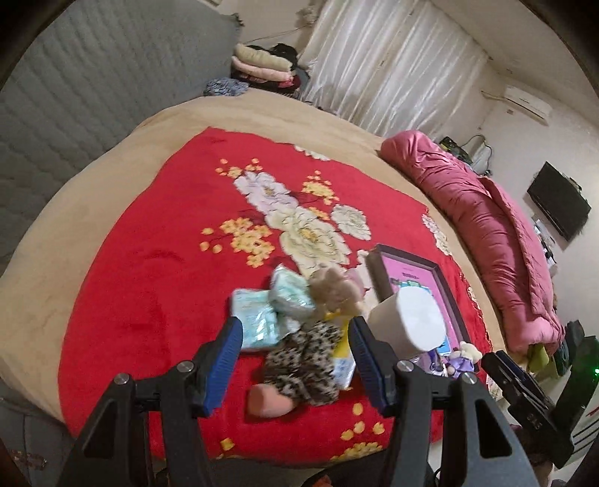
Can you measure the spot at (x=252, y=97) to the red flowered blanket @ (x=157, y=262)? Roughly 52.4 inches
Tell me the distance from the viewpoint to the red flowered blanket @ (x=157, y=262). Roughly 10.8 inches
Depth to the leopard-print plush doll @ (x=305, y=361), please. Roughly 8.9 inches
I'd like to know the distance between the white paper roll @ (x=410, y=323) and the spot at (x=127, y=210). Roughly 17.3 inches
What's the distance between the spot at (x=278, y=81) and the leopard-print plush doll @ (x=305, y=361)? Roughly 76.7 inches
